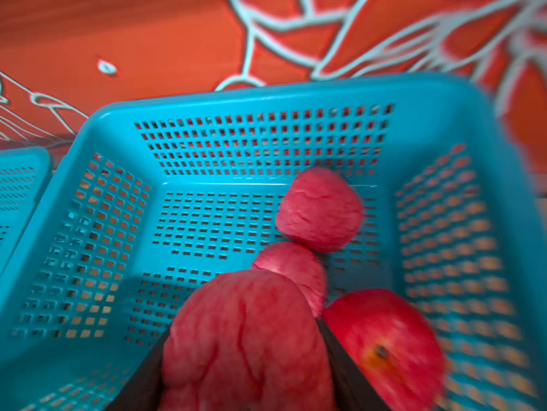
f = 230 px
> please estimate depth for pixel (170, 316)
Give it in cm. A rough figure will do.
Depth: 24 cm.
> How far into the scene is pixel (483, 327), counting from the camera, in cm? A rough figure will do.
14 cm from the camera.
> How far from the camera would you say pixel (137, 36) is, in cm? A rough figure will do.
Estimated at 19 cm.
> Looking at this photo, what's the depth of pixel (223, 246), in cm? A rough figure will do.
It's roughly 26 cm from the lens.
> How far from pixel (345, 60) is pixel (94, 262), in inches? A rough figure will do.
12 in
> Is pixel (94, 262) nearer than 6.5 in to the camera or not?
Nope
